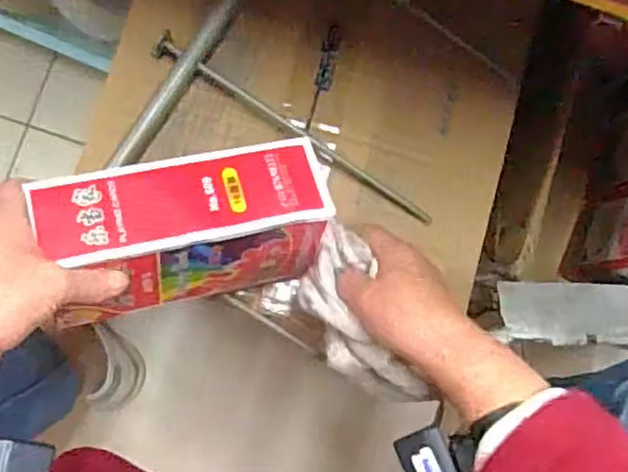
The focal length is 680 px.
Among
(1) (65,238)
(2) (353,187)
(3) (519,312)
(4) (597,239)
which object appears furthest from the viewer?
(4) (597,239)

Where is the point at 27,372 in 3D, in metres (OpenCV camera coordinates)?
(-0.254, 0.121, 0.602)

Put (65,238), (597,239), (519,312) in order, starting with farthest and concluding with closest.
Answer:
1. (597,239)
2. (519,312)
3. (65,238)

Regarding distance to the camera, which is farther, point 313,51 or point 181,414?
point 181,414

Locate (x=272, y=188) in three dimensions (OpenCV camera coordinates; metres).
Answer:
(-0.027, -0.031, 0.443)

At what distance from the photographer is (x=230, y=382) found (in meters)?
0.77

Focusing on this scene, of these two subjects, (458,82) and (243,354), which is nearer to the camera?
(458,82)

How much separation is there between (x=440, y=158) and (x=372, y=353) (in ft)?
0.61

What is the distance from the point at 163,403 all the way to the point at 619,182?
55.2cm

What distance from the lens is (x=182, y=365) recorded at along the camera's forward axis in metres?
0.76

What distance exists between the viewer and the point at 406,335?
1.354 feet

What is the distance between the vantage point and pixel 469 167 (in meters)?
0.55

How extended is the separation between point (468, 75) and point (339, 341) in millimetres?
252

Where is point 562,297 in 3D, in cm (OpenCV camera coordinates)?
(24.1, 6.0, 65.4)

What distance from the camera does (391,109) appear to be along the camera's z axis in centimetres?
55.8

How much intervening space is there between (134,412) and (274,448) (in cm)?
15.9

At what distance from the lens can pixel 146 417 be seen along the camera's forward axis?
74.0cm

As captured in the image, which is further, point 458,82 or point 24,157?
point 24,157

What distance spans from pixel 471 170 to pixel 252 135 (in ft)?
0.59

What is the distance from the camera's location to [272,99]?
54.9 centimetres

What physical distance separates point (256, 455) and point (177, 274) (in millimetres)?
375

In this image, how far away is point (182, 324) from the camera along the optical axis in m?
0.76

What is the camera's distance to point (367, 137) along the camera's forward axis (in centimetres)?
55.2
